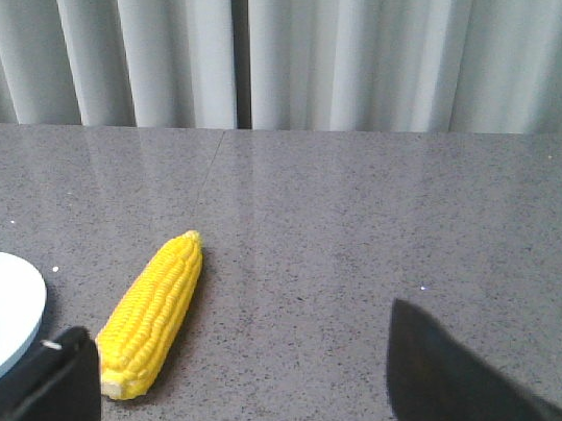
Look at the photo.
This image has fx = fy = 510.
1. Suppose the picture is shown in a mirror. Does the corn then appear on the right?
Yes.
2. If someone looks at this photo as it is, which side, left or right, should they search for the corn?
Left.
